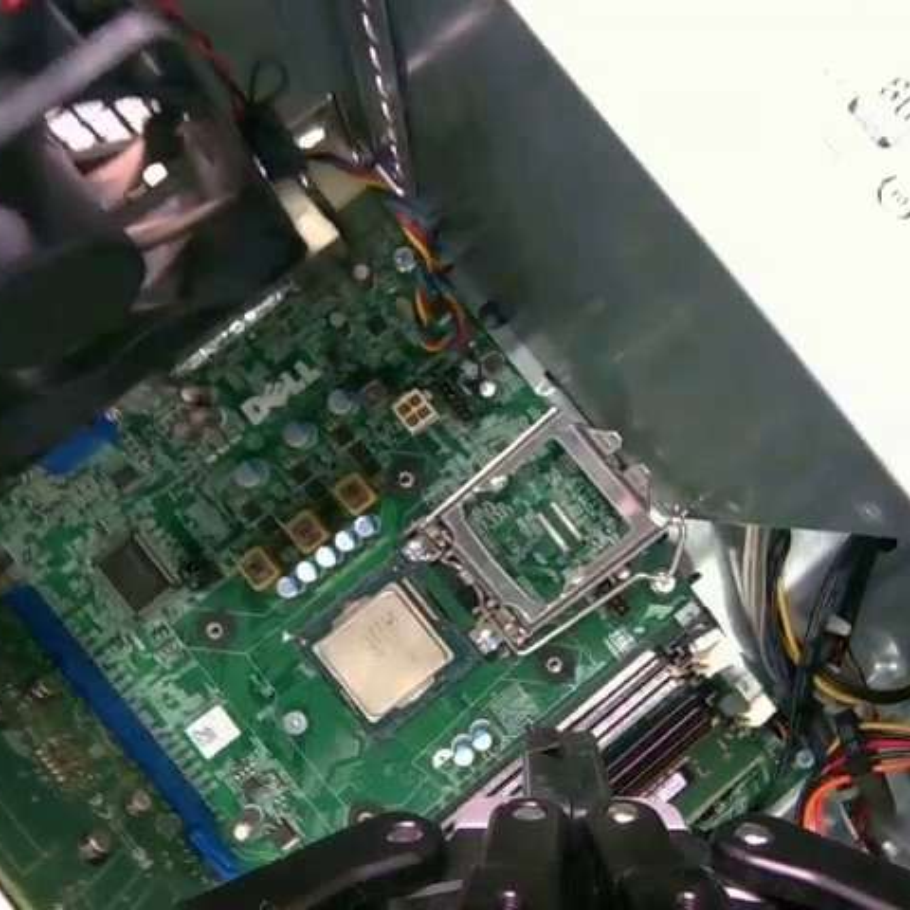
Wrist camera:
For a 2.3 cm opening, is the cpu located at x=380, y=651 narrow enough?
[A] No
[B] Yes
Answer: [A]
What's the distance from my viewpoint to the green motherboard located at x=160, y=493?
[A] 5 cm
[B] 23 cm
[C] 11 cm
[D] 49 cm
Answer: [B]
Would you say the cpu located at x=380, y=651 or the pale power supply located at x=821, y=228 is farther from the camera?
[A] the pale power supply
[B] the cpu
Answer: [B]
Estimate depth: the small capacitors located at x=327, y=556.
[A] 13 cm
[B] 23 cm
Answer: [B]
